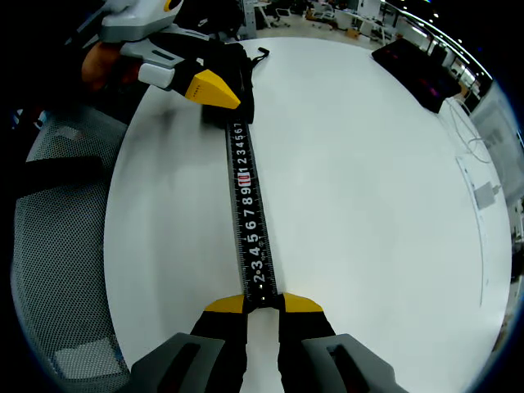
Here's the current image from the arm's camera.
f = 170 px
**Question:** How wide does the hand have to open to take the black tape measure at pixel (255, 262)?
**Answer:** 0.9 in

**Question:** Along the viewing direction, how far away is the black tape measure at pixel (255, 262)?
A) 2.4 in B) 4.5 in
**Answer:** B

